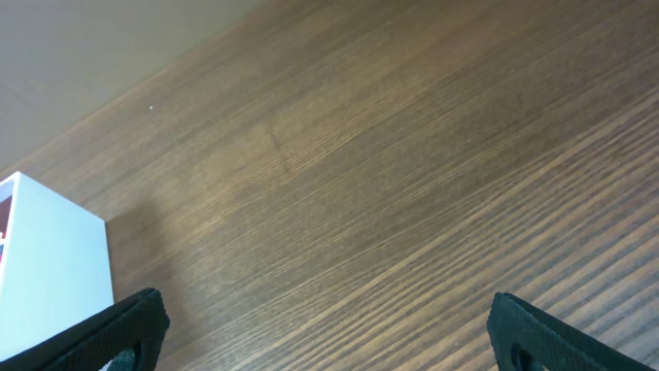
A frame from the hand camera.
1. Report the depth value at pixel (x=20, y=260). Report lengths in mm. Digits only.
226
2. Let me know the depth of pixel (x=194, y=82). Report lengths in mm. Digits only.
475
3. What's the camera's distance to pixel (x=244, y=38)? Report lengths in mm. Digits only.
500
